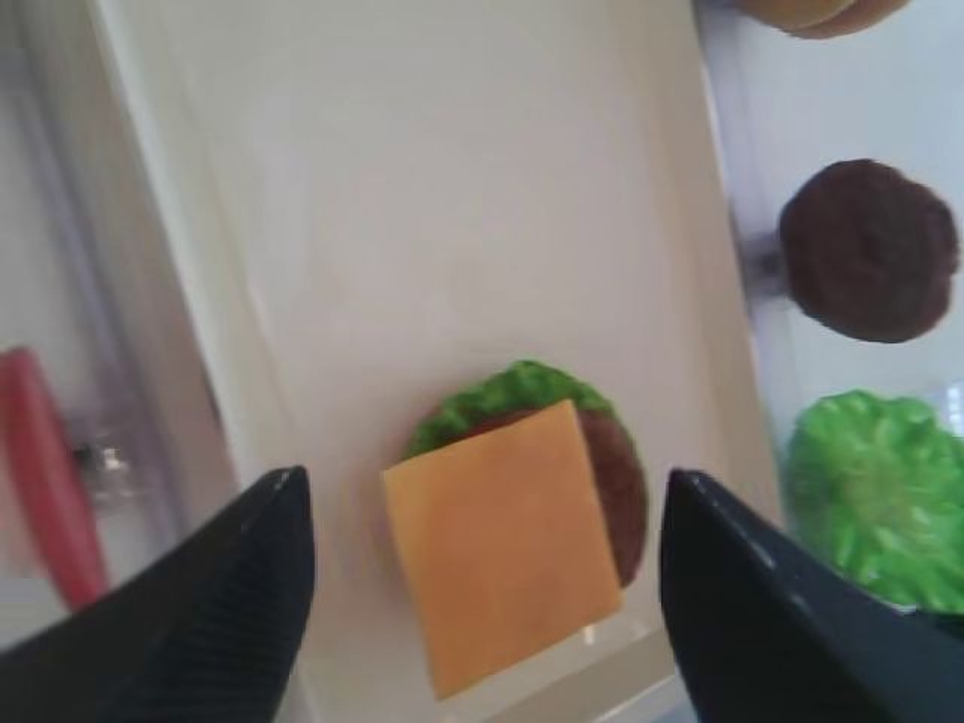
The left/right displacement of the cheese at <493, 512> relative to the tool tip is 4 mm right.
Measured in the wrist cam image, the cheese at <493, 512>'s vertical distance from the end effector's aim line is 92 mm down.
Depth-wise, along the approach, the cheese at <493, 512> lies in front of the fingers by 126 mm.
